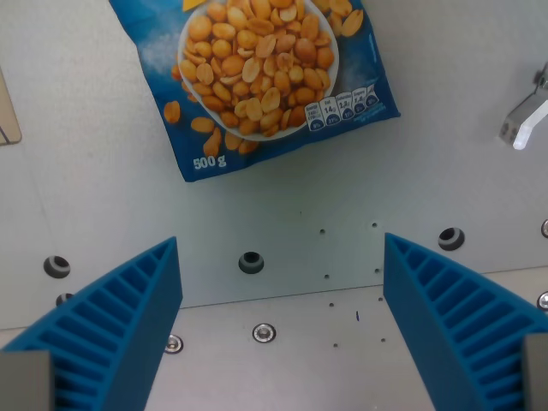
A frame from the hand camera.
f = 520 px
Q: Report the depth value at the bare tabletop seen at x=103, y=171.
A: about 339 millimetres
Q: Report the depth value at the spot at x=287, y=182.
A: about 346 millimetres
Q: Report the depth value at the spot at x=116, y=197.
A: about 348 millimetres
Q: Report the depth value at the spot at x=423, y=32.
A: about 306 millimetres
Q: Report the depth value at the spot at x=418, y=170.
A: about 344 millimetres
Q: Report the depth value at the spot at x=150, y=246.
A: about 364 millimetres
